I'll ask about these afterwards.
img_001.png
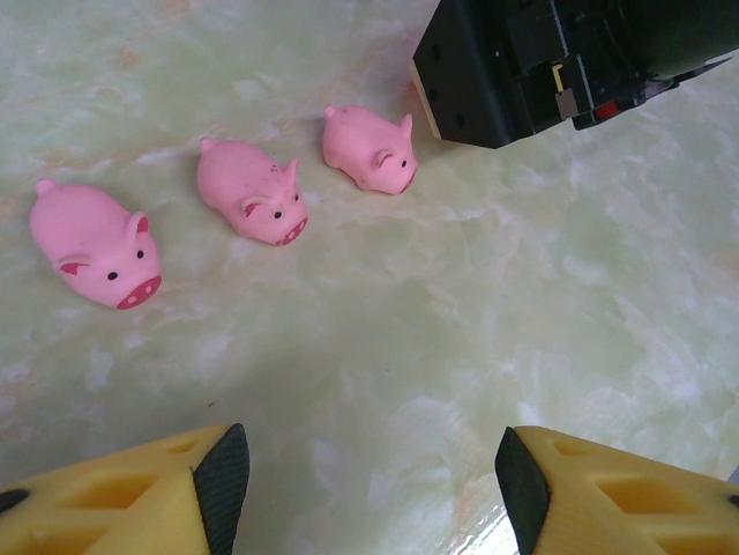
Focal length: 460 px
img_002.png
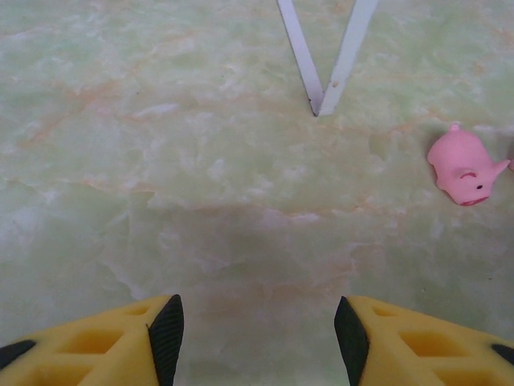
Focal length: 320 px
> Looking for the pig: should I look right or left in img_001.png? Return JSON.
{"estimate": "left"}
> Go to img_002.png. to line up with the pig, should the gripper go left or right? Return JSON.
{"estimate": "right"}
